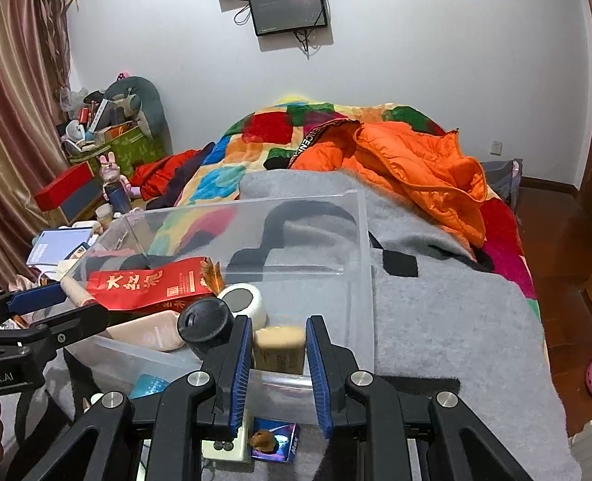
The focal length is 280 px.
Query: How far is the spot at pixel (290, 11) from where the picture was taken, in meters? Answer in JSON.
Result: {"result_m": 1.144}
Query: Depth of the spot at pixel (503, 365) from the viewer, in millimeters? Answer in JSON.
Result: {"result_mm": 152}
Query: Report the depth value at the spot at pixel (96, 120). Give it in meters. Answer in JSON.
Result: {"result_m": 1.413}
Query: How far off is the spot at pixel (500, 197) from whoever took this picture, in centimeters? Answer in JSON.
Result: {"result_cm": 126.0}
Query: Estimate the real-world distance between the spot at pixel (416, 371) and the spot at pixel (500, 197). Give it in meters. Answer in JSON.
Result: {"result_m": 1.560}
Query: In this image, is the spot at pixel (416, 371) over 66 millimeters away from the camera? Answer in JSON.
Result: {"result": true}
